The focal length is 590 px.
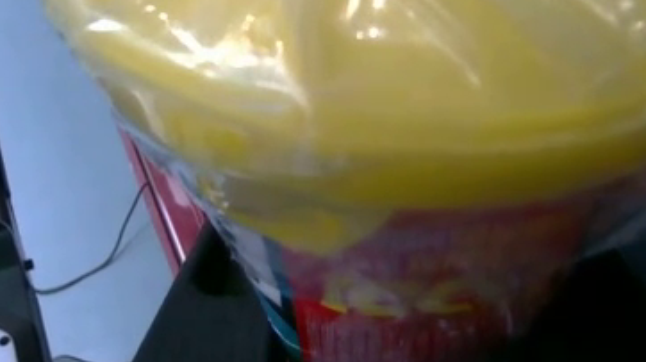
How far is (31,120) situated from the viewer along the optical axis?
1.40 m

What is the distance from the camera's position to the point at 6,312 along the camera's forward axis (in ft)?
1.31

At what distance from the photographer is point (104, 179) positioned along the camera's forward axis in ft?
4.27

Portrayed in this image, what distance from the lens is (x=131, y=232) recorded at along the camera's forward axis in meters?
1.23

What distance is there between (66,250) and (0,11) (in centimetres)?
79.6

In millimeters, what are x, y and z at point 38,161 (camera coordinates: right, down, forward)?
(-644, -46, 1337)

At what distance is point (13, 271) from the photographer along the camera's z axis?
1.371 ft

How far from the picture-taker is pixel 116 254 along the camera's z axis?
3.970ft

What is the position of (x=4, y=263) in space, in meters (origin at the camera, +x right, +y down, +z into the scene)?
(-0.223, 0.057, 0.419)

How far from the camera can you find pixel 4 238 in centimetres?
42.0

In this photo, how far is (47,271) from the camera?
3.949 feet

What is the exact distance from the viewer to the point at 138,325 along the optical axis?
1.14 meters

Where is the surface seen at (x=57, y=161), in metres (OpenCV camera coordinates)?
(-0.598, -0.046, 1.334)
